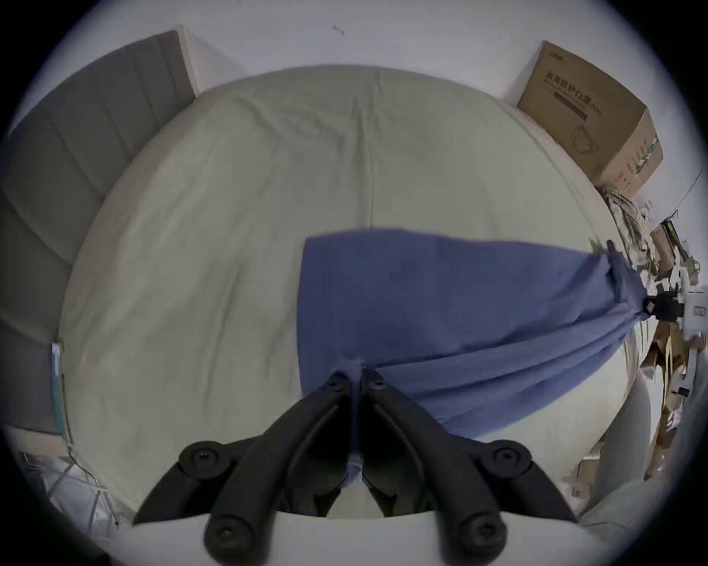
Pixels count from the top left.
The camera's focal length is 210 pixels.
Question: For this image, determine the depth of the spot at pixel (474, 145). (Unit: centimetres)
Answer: It's about 29 cm away.

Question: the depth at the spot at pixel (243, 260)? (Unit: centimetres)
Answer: Looks like 17 cm.

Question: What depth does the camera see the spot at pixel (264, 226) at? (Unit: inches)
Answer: 7 in or so.

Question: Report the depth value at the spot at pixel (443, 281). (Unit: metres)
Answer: Maybe 0.16 m.

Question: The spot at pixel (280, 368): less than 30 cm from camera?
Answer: yes

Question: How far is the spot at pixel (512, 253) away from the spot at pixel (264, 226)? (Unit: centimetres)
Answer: Just about 25 cm.

